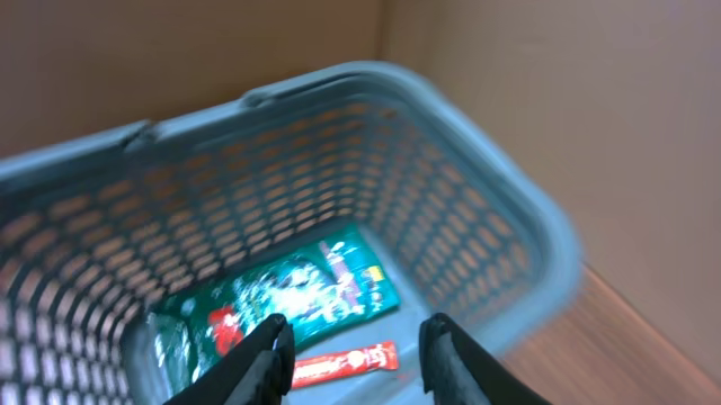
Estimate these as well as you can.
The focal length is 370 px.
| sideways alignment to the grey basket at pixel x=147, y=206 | Left by 8 inches |
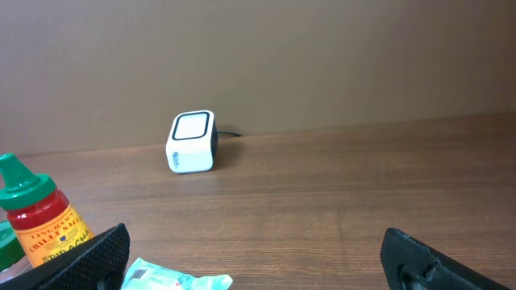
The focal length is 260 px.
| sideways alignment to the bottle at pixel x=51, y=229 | Left by 7 inches |
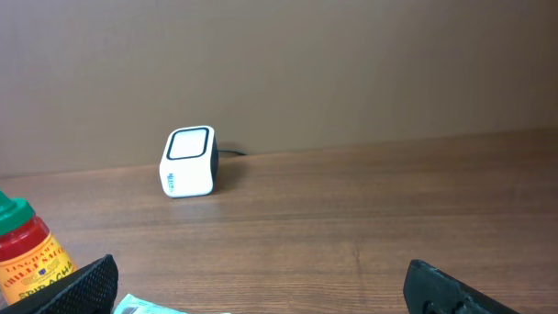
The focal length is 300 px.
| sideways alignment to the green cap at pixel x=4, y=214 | Left by 8 inches |
